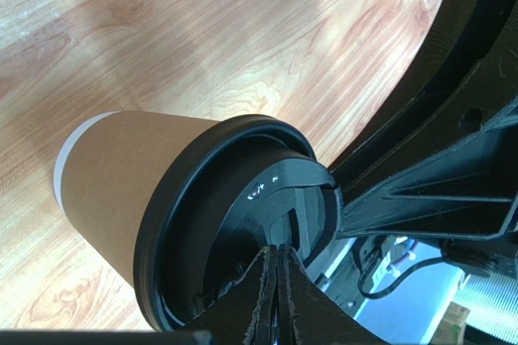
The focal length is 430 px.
I need the distance between the fingertips and the black lid at (225, 227). 30mm.
